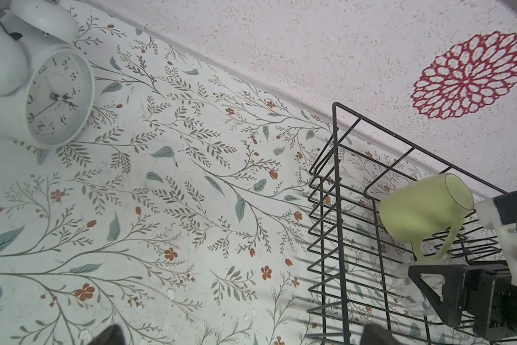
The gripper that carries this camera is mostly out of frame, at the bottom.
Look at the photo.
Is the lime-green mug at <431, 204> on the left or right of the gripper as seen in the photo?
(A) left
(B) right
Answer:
B
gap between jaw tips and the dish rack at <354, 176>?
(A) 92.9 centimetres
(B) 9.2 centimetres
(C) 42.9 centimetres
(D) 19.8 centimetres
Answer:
C
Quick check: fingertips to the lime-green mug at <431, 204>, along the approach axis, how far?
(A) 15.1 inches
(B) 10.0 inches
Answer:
B
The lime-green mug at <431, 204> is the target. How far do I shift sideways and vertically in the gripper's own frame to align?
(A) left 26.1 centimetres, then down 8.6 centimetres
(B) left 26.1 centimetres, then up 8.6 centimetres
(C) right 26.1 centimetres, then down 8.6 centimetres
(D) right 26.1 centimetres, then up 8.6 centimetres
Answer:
C
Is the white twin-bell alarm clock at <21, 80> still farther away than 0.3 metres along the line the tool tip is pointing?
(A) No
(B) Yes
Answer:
A
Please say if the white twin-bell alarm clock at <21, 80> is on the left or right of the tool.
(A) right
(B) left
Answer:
B
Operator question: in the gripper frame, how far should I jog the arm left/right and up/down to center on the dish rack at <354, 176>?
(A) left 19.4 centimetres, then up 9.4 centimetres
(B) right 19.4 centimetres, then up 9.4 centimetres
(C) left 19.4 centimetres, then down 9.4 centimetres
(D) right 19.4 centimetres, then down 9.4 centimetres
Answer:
D
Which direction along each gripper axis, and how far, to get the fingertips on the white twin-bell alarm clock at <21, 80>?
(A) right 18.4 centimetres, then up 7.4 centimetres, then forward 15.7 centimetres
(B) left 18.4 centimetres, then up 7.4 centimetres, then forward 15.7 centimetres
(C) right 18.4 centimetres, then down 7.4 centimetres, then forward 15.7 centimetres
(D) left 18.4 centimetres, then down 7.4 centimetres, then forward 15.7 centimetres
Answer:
B
